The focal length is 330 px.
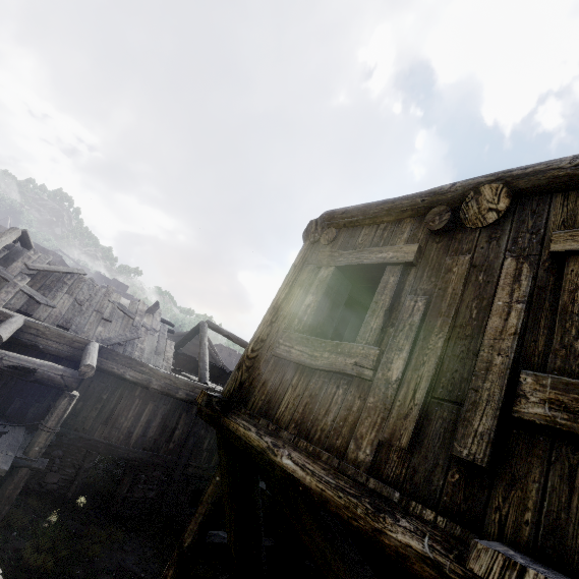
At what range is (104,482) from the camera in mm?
13292

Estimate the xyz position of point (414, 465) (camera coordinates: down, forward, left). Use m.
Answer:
(1.18, 2.10, -0.84)

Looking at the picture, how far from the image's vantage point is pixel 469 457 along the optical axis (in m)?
1.85

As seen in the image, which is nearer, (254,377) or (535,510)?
(535,510)

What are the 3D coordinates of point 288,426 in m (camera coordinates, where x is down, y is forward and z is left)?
(1.28, 2.98, 0.00)

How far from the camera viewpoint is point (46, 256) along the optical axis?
1472 cm

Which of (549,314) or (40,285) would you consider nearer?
(549,314)

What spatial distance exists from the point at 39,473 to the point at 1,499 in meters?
2.37

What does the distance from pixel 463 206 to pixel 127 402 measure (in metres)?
12.8

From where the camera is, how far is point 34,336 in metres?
10.8

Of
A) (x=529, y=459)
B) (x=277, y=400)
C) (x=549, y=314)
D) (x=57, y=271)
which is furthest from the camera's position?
(x=57, y=271)

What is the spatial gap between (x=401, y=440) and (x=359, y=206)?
2.89 meters

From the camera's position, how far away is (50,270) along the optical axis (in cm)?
1393

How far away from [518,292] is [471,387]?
2.62 feet

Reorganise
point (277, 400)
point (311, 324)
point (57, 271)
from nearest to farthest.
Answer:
point (277, 400) → point (311, 324) → point (57, 271)

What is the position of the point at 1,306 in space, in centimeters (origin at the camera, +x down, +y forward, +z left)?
(59, 1105, 945)

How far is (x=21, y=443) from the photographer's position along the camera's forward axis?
930cm

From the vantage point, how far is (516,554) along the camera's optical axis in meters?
1.43

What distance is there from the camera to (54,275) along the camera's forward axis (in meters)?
14.1

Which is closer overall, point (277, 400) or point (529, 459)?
point (529, 459)

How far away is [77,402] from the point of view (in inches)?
443

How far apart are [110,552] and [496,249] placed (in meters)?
12.9

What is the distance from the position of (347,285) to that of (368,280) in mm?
290
